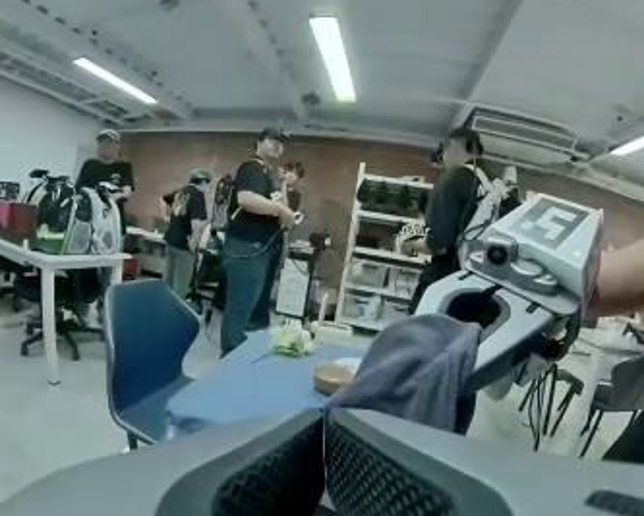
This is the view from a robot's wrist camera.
Estimate the true distance between the surface at (538, 130) and the surface at (354, 132). Give it in centimetres.
Roughly 242cm

Any idea how far the surface at (378, 261) is from the surface at (581, 169) in centimetres?
Roughly 338cm

Which is closer: the surface at (86, 401), the surface at (546, 155)?
The surface at (86, 401)

Where along the depth axis is the surface at (378, 261), counting from the camera in centimetres?
Roughly 357cm

